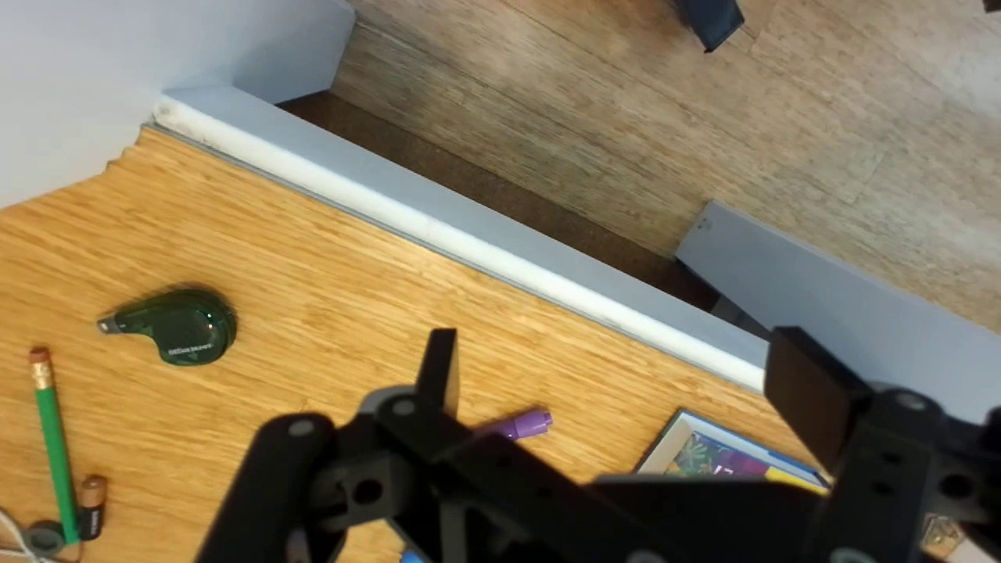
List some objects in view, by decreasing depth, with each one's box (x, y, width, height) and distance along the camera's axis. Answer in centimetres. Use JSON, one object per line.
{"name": "purple marker", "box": [483, 409, 70, 31], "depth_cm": 43.1}
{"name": "battery", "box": [78, 475, 29, 66], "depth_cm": 41.3}
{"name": "green pencil", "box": [29, 348, 50, 197], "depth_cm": 37.1}
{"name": "dark green correction tape", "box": [98, 289, 138, 77], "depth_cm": 36.3}

